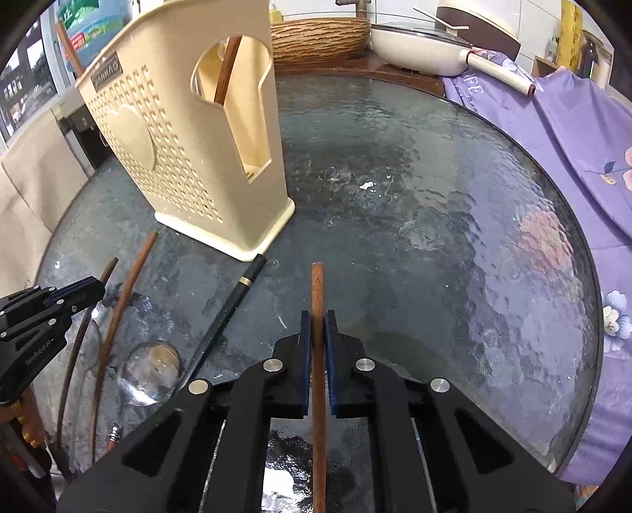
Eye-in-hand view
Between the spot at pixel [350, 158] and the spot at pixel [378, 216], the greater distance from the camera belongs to the spot at pixel [350, 158].
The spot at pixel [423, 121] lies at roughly 28.1 centimetres from the camera.
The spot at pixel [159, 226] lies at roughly 19.6 centimetres from the camera.
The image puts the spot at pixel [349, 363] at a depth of 7.8 centimetres.
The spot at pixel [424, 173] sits 21.0 centimetres from the camera.
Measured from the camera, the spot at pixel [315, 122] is 28.4 centimetres away.
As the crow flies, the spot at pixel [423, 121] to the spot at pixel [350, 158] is 15.7 centimetres.
